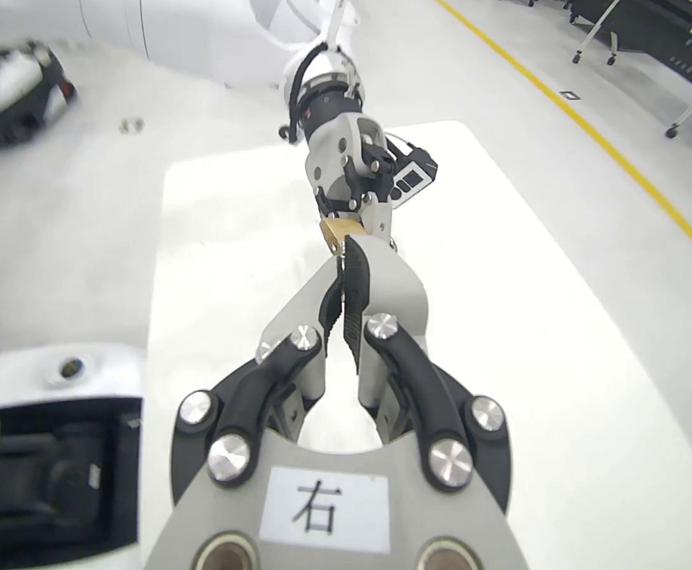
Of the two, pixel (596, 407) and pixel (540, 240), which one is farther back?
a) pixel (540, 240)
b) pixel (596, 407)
a
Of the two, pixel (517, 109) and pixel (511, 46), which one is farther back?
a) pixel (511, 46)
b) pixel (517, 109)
a
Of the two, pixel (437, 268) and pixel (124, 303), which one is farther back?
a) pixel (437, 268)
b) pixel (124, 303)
b
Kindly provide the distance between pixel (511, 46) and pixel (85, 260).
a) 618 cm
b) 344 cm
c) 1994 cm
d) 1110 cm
b
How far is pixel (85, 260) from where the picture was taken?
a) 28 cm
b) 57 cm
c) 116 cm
c
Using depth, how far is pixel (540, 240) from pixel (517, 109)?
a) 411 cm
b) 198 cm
b
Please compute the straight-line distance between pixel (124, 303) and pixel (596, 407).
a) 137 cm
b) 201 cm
a
